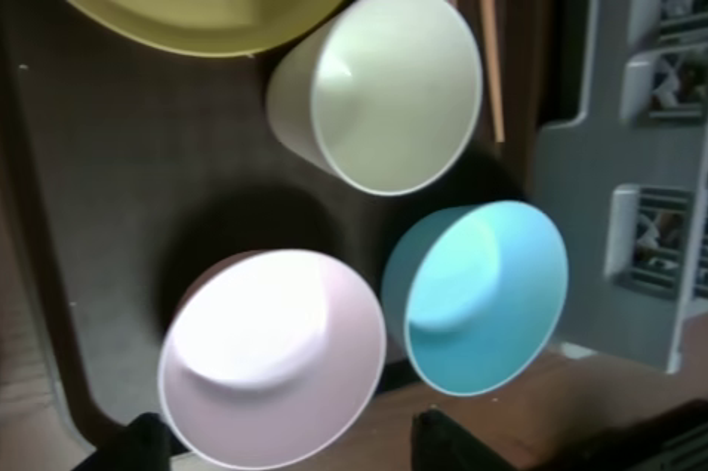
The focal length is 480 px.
### How far from the camera would you say the yellow plate located at <211, 28> is? Answer in inches. Use a full sentence.
In this image, the depth of the yellow plate located at <211, 28> is roughly 9.0 inches.

### How far from the camera would you say the blue bowl located at <474, 289> is? Answer in inches. Use a full sentence.
In this image, the depth of the blue bowl located at <474, 289> is roughly 13.2 inches.

### Gripper needs to face the yellow plate located at <211, 28>. What's the shift across and up/down? Answer in inches. Use a full sentence.
The lateral and vertical move bringing the gripper in line with the yellow plate located at <211, 28> is 1.4 inches to the left and 2.9 inches up.

